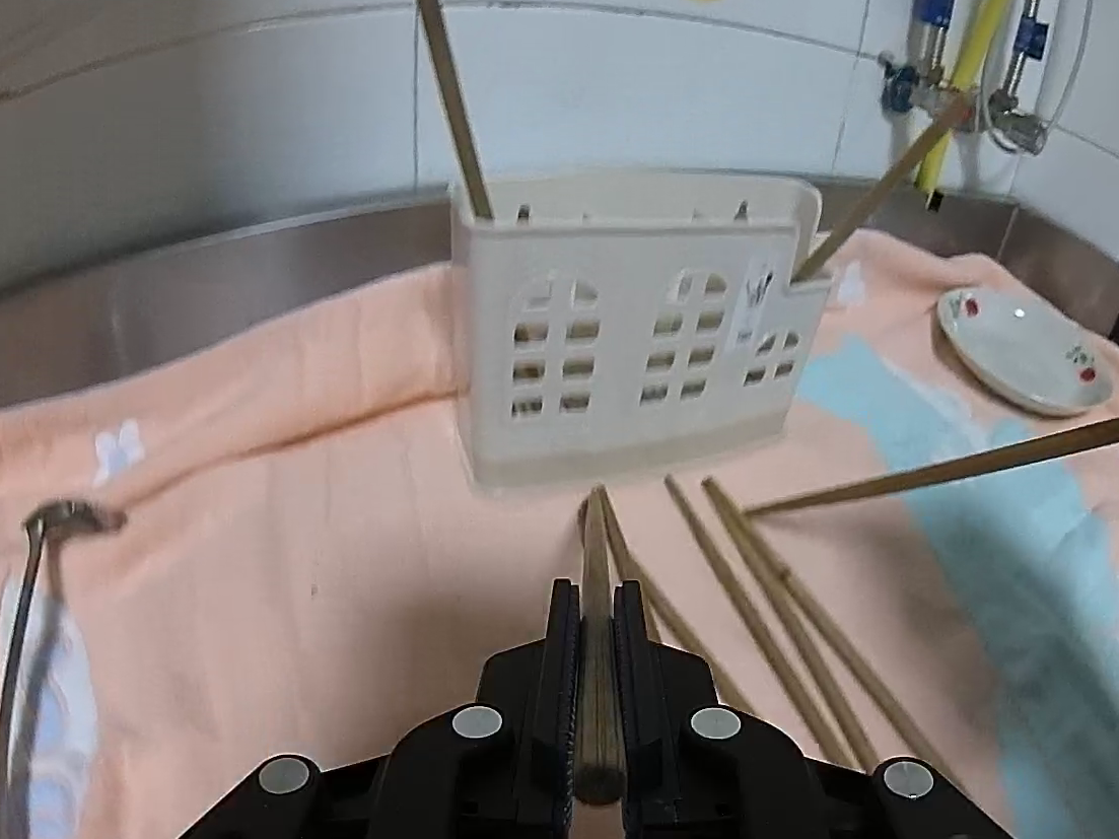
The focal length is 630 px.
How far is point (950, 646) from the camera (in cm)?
26.0
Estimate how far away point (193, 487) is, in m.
0.273
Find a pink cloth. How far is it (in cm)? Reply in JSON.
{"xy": [312, 584], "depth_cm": 25.3}
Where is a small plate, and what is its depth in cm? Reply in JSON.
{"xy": [1023, 346], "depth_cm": 49.2}
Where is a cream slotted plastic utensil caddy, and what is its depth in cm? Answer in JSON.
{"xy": [633, 324], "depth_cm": 26.7}
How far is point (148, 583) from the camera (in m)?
0.235
